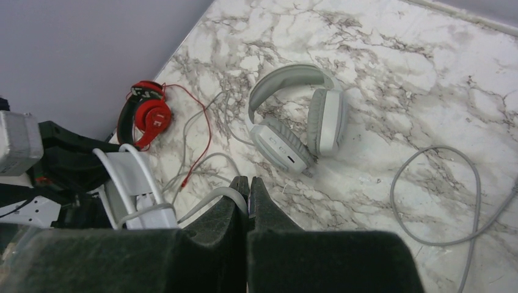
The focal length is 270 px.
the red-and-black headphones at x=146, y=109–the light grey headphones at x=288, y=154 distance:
15.4 in
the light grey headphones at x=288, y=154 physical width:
7.2 in
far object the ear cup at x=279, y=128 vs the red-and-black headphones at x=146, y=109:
the red-and-black headphones
